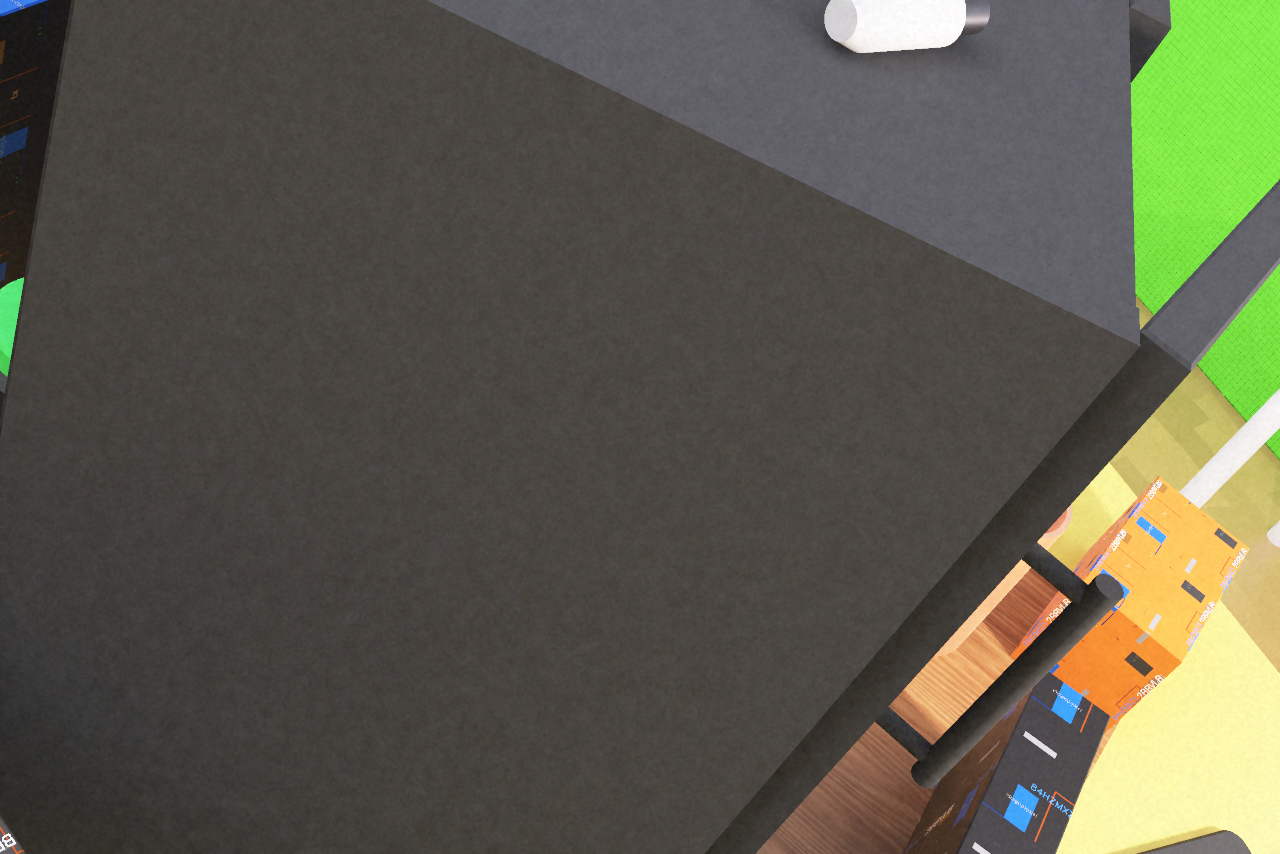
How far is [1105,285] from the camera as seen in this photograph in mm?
360

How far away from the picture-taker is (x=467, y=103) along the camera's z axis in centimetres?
34.4

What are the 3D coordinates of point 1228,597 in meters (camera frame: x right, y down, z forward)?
(0.737, 0.214, 2.027)

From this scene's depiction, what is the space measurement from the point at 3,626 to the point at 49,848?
0.125m

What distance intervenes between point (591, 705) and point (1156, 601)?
1.638ft

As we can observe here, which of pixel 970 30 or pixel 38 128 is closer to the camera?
pixel 970 30

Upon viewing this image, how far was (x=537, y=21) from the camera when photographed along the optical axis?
34.1cm

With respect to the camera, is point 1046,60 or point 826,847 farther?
point 826,847

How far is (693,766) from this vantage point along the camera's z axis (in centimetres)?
47.6

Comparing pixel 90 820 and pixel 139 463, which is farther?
pixel 90 820

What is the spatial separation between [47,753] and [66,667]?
53 mm

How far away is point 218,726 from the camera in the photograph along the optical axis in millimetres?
515

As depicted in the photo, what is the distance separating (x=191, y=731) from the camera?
0.521 metres

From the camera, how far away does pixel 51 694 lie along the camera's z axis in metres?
0.524

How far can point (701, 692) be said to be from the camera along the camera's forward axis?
1.488 ft

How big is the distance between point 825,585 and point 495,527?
8.8 cm

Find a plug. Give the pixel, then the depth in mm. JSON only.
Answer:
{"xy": [903, 23], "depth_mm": 379}

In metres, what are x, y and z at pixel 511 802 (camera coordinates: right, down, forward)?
(-0.040, 0.118, 0.508)
